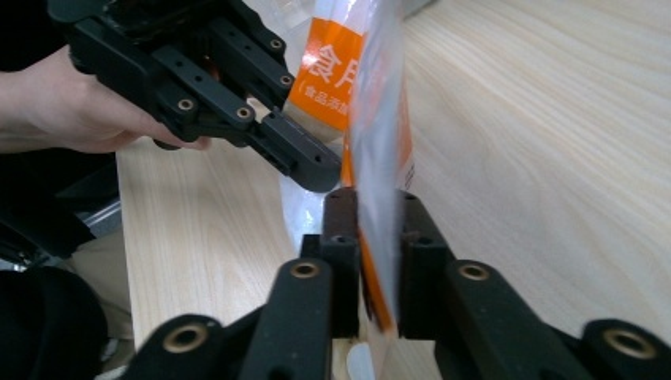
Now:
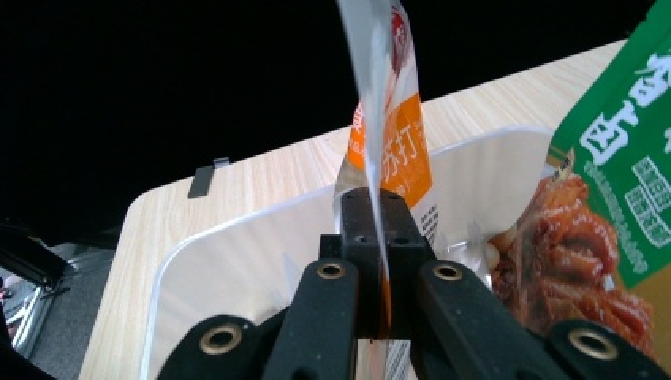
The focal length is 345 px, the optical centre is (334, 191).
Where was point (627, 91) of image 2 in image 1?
out of view
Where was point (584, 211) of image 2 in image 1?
out of view
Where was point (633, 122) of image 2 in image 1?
out of view
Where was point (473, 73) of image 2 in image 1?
out of view
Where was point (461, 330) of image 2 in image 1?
on the gripper
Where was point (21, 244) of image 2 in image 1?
out of view
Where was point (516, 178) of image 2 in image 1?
out of view
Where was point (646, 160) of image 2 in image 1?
out of view
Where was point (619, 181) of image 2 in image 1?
out of view
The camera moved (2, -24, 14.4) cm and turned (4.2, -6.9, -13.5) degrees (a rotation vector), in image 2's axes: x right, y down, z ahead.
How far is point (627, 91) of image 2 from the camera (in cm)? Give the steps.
Match in image 1: out of view, so can't triangulate
Depth by eye ≈ 14.6 cm
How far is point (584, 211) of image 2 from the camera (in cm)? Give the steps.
Match in image 1: out of view, so can't triangulate
Depth by eye ≈ 15.1 cm
